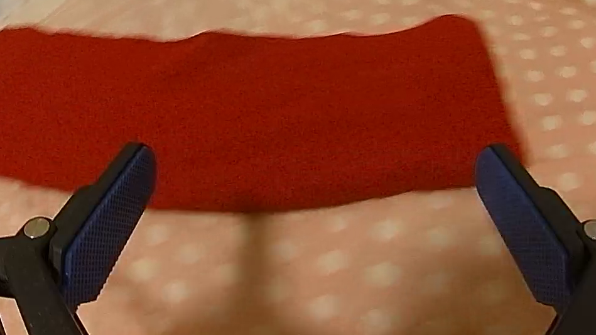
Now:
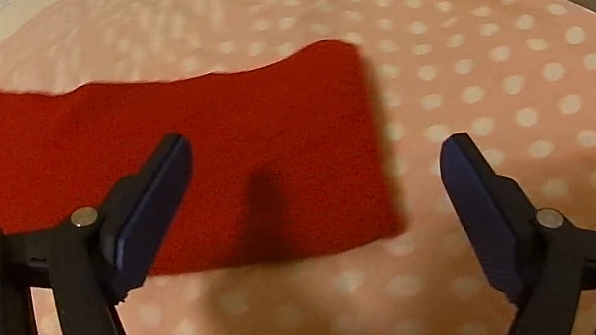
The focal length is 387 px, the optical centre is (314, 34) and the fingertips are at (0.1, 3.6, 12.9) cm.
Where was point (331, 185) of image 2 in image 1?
[466, 130]
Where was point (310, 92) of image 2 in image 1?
[443, 54]
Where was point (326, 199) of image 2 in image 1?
[459, 143]
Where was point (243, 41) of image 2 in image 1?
[367, 11]
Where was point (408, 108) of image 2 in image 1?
[517, 78]
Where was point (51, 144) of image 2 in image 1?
[155, 86]
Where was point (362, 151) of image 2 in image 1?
[489, 105]
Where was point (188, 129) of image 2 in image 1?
[321, 78]
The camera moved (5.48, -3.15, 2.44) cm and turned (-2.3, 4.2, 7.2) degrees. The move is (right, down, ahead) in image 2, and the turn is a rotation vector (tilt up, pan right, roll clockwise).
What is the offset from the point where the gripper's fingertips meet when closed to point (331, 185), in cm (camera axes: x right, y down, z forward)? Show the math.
In image 1: (466, 130)
Lens distortion: too large to triangulate
Estimated depth ≈ 14.5 cm
Right of the camera ≈ 0.7 cm
Down from the camera ≈ 6.0 cm
From the fingertips = (right, down, depth) − fingertips = (0.7, 6.0, 14.5) − (0.1, 3.6, 12.9) = (0.6, 2.4, 1.6) cm
If I closed now, would that point be between the fingertips? no
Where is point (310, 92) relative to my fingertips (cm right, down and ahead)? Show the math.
In image 1: (443, 54)
Lens distortion: small
Corrected for the turn = (443, 54) rotated by (2.3, -4.2, -7.2) degrees = (413, 24)
Disparity in x = 413 − 310 = 103 px
Pixels from centre = 413 − 314 = 99 px
Depth = (focal length × move right − pixels from centre × move ahead) / disparity = (387 × 5.48 − 99 × 2.44) / 103 = (2120.76 − 241.56) / 103 = 1879.2 / 103 = 18.2 cm
Right of the camera = (x − centre x) × depth / focal length = (310 − 314) × 18.2 / 387 = -0.2 cm
Down from the camera = (y − centre y) × depth / focal length = (92 − 34) × 18.2 / 387 = 2.7 cm
From the fingertips = (right, down, depth) − fingertips = (-0.2, 2.7, 18.2) − (0.1, 3.6, 12.9) = (-0.3, -0.9, 5.3) cm
If I closed now, would that point be between the fingertips? no
